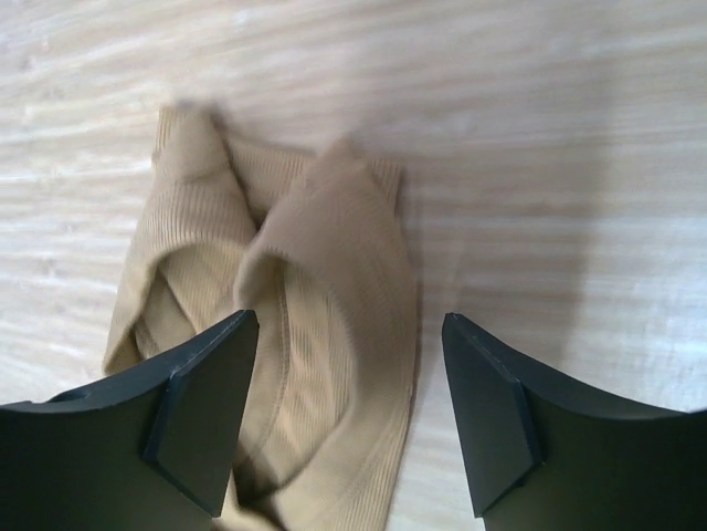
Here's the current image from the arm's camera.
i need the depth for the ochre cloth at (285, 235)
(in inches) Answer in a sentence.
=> I'd estimate 5.1 inches.
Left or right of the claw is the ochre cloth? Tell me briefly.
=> Confirmed: left.
